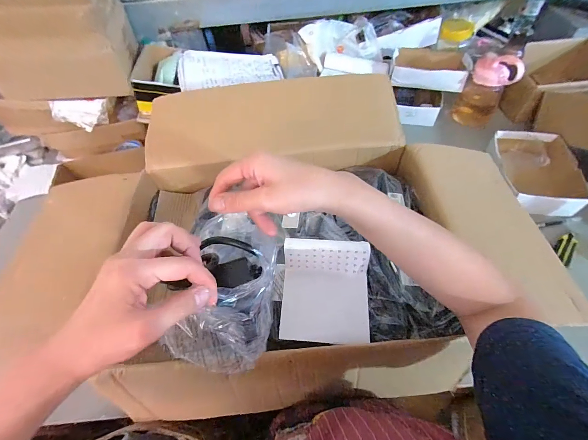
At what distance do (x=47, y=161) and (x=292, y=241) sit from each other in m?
1.049

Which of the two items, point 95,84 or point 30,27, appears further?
point 95,84

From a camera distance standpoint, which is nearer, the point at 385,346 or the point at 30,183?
the point at 385,346

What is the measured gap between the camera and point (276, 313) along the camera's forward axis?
0.414 meters

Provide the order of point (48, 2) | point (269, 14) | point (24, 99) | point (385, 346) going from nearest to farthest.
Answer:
point (385, 346)
point (48, 2)
point (24, 99)
point (269, 14)

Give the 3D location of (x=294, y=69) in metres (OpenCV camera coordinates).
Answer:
(0.001, -0.527, 0.981)

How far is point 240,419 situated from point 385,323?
0.315 m

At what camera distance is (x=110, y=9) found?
688 mm

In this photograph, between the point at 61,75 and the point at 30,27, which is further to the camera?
the point at 61,75

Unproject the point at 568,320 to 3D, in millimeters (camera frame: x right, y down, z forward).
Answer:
(407, 150, 417)

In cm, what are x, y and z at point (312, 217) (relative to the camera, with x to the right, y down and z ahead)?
(3.2, -0.4, 49.5)

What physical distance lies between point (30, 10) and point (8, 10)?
0.121 feet

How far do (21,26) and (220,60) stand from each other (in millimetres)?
449

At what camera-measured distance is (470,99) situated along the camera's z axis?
912mm

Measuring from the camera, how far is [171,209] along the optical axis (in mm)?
642

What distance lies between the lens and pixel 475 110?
90.8 cm

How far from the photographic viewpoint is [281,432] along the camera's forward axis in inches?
13.68

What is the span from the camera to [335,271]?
42.8cm

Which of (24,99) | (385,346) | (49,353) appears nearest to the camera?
(49,353)

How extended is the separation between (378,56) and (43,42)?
0.960 meters

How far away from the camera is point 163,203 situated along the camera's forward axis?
2.059 ft

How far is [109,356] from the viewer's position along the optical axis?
0.207 metres

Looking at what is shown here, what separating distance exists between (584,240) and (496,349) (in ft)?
2.123
